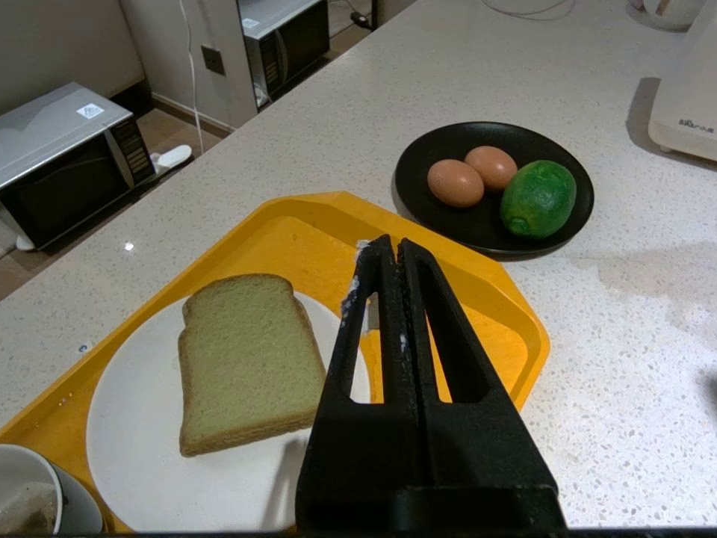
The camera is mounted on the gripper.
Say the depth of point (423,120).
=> 62.2 cm
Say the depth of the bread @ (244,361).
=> 37.0 cm
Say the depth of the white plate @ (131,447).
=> 34.3 cm
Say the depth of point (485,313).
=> 42.8 cm
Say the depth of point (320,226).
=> 49.1 cm
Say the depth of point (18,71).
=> 162.1 cm
